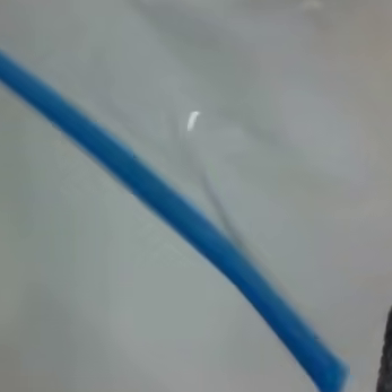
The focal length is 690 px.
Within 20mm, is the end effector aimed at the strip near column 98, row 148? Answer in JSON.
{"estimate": false}

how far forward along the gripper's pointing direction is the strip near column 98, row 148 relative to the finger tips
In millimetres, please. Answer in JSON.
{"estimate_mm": 231}

